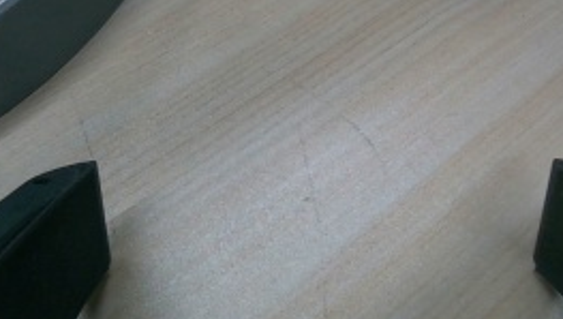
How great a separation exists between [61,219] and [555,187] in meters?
0.08

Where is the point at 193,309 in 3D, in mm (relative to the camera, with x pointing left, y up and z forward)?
(18, -30, 95)

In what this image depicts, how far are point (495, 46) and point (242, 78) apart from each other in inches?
2.72

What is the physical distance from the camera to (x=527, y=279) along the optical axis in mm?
97

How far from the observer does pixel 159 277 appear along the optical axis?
0.320 feet

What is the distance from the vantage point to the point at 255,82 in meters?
0.12

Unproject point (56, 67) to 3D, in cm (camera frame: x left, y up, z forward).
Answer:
(5.8, 2.4, 12.0)

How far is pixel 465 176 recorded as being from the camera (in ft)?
0.35

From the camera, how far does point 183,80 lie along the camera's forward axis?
0.392ft

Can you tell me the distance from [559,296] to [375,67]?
0.07m

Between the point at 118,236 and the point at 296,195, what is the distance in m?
0.04

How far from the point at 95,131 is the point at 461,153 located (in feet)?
0.29

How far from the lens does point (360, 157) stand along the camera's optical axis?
110 mm

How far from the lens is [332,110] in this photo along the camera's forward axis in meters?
0.12

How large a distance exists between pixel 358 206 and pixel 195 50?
60 mm

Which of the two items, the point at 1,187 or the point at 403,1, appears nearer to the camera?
the point at 1,187

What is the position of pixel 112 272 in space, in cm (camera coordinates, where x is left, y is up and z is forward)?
(3.5, -2.4, 9.8)

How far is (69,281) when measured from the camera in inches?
2.93

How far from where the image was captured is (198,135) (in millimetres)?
112

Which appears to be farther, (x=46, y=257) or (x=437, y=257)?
(x=437, y=257)

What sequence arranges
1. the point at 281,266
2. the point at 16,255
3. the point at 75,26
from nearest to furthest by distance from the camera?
the point at 16,255 < the point at 281,266 < the point at 75,26

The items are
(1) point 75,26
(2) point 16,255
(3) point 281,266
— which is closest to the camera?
(2) point 16,255
